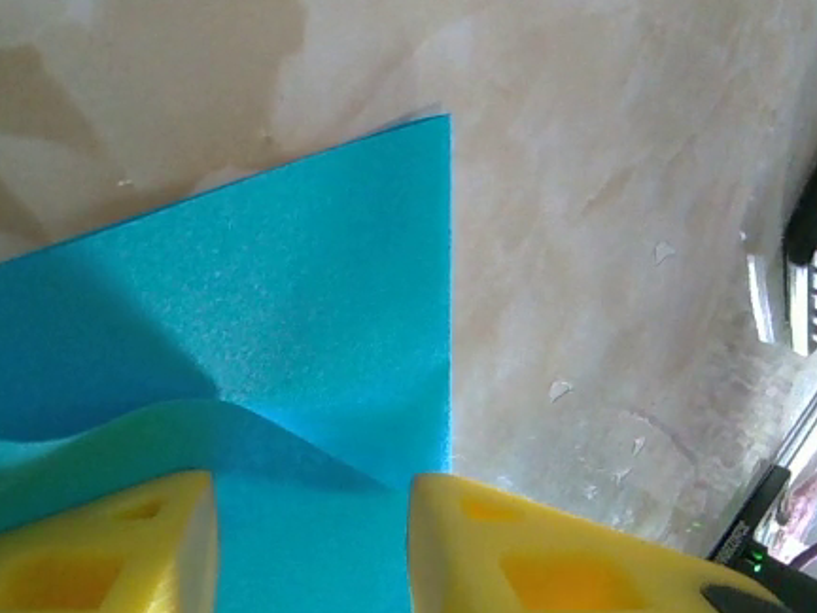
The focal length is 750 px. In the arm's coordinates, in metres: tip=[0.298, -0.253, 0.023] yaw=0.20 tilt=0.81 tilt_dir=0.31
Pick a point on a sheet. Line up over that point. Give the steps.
Sheet: pixel (280, 290)
Where the gripper would land: (266, 479)
Error right in the image: about 0.002 m
Error up in the image: about 0.027 m
Image right, in the arm's axes = (cos(yaw), sin(yaw)) = (cos(0.20), sin(0.20)) = (0.980, 0.199)
Image up, in the arm's axes = (-sin(yaw), cos(yaw)) = (-0.199, 0.980)
Move = error right * image right + error up * image up = 0.002 * (0.980, 0.199) + 0.027 * (-0.199, 0.980) = (-0.003, 0.027) m
Goal = tip + move = (0.298, -0.253) + (-0.003, 0.027) = (0.295, -0.226) m
Distance to move = sqrt((-0.003)^2 + 0.027^2) = 0.027 m
Lined up before moving (within 0.02 m)? 0.027 >= 0.02, so no
